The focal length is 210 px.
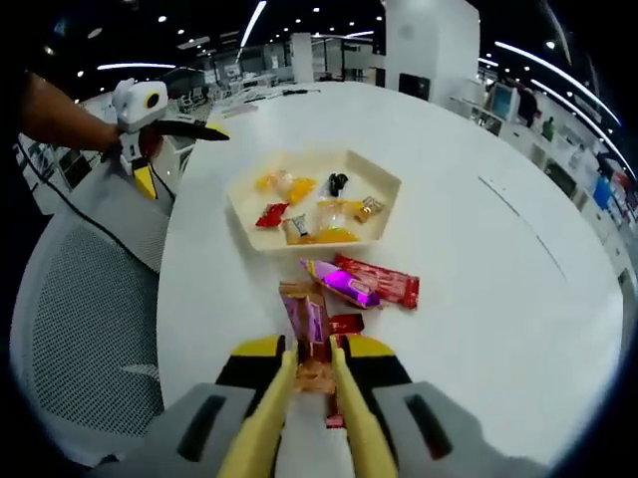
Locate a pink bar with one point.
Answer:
(304, 314)

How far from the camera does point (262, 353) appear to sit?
82mm

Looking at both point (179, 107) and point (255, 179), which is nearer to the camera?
point (255, 179)

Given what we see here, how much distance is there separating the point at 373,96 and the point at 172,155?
1.180 m

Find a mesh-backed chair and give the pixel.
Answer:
(85, 299)

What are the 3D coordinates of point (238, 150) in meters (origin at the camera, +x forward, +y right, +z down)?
(0.425, -0.175, -0.214)

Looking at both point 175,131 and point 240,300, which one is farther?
point 175,131

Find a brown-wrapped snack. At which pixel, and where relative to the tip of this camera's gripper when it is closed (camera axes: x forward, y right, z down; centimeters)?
(317, 370), offset (-0.9, -1.0, 2.8)

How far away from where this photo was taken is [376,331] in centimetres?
16.4

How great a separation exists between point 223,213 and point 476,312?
339 mm

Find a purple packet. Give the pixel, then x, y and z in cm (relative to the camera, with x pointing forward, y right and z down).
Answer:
(344, 284), at (16.0, 2.3, 3.2)

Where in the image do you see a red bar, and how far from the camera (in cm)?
(384,281), 17.9 cm

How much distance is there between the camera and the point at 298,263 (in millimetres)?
215

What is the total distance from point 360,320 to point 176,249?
243 mm

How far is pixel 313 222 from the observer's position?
232 mm

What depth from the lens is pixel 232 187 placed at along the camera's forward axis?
10.14 inches

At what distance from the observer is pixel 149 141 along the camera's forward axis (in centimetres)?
24.4

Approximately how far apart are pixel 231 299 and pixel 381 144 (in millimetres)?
414

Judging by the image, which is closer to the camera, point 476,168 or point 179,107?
point 476,168

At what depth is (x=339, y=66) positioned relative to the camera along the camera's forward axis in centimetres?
433.6

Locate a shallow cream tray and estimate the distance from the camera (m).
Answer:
[384,189], 0.267 m

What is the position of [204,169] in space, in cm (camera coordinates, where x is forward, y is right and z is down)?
(38.0, -23.3, -15.7)

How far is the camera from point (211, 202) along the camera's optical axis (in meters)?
0.299
